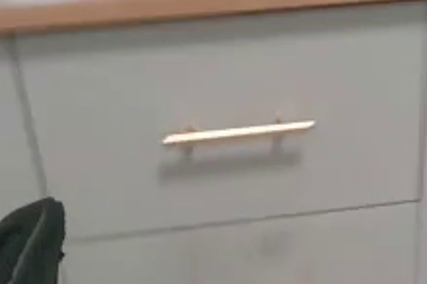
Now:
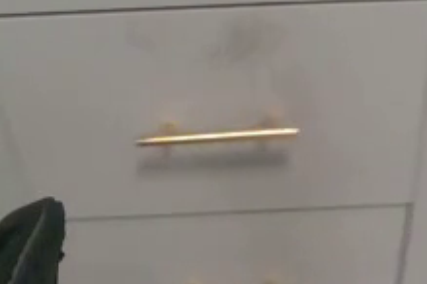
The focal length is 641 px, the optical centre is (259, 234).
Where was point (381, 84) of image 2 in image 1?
[379, 267]
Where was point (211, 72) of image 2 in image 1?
[246, 271]
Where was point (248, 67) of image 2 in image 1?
[276, 264]
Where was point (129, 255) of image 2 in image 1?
out of view
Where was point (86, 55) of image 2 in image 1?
[148, 266]
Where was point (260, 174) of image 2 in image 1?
out of view
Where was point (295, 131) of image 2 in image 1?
out of view
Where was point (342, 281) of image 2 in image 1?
out of view
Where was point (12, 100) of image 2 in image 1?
out of view
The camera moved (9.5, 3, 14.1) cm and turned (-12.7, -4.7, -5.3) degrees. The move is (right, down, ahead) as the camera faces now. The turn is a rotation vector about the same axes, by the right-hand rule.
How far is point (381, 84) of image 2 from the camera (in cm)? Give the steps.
In image 1: (379, 267)
Lens distortion: small
Without the rotation = (379, 267) rotated by (12.7, 4.7, 5.3) degrees = (439, 137)
Shift in x = 439 - 381 = 58 px
Pixels from centre = 439 - 259 = 180 px
Depth = (focal length * move right - pixels from centre * move ahead) / shift = (641 * 9.5 - 180 * 14.1) / 58 = (6089.5 - 2538) / 58 = 3551.5 / 58 = 61.2 cm
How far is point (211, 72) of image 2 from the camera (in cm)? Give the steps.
In image 1: (246, 271)
Lens distortion: small
Without the rotation = (246, 271) rotated by (12.7, 4.7, 5.3) degrees = (302, 129)
Shift in x = 302 - 211 = 91 px
Pixels from centre = 302 - 259 = 43 px
Depth = (focal length * move right - pixels from centre * move ahead) / shift = (641 * 9.5 - 43 * 14.1) / 91 = (6089.5 - 606.3) / 91 = 5483.2 / 91 = 60.3 cm
